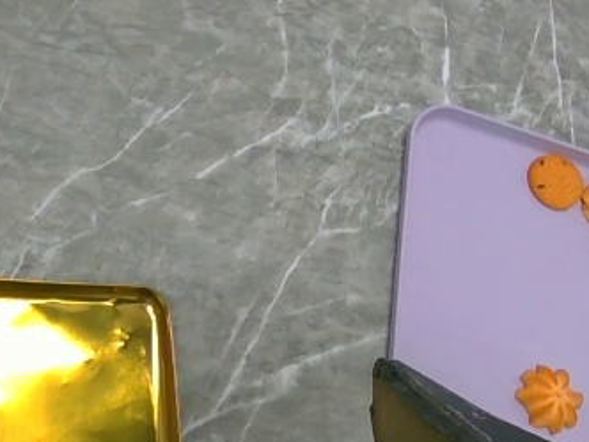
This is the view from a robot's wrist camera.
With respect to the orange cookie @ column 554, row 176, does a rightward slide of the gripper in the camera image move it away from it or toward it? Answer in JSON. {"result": "toward it"}
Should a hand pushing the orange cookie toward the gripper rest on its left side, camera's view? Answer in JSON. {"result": "no"}
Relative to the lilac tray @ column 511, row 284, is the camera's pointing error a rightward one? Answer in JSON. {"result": "no"}
